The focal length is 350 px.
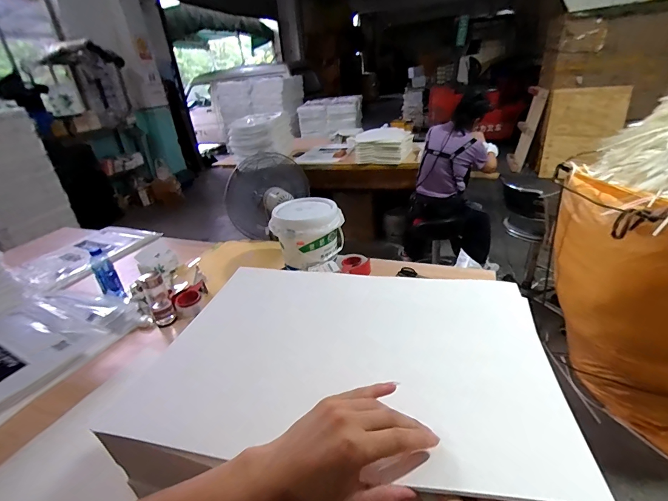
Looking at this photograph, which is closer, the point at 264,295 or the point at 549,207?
the point at 264,295

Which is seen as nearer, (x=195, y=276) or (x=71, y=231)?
(x=195, y=276)

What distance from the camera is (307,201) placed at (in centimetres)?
140.9

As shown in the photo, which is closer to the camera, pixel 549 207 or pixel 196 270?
pixel 196 270

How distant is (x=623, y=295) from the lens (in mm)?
1357

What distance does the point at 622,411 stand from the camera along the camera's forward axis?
60.64 inches

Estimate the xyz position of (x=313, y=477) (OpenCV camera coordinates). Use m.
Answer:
(-0.018, 0.194, 0.298)

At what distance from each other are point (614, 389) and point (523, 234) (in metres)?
0.831

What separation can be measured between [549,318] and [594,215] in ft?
2.681

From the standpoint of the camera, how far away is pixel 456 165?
2.093 metres

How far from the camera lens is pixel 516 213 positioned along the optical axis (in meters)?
2.013

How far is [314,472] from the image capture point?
29.8 centimetres

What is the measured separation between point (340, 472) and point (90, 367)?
3.589ft

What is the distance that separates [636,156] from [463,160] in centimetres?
84.3

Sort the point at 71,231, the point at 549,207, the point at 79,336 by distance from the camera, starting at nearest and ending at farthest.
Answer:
the point at 79,336 → the point at 549,207 → the point at 71,231

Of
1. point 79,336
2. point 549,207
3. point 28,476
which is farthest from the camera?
point 549,207

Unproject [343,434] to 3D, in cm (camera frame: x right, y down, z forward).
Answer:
(0.8, 16.4, 30.9)

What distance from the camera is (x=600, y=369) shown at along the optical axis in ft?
5.128

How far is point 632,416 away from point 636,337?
0.398 metres

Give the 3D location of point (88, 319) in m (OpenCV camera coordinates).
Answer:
(-0.816, 0.230, 1.153)

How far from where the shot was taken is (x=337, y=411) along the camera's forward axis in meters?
0.330

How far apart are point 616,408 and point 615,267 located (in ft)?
2.328

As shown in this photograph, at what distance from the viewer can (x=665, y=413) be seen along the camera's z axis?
1438mm
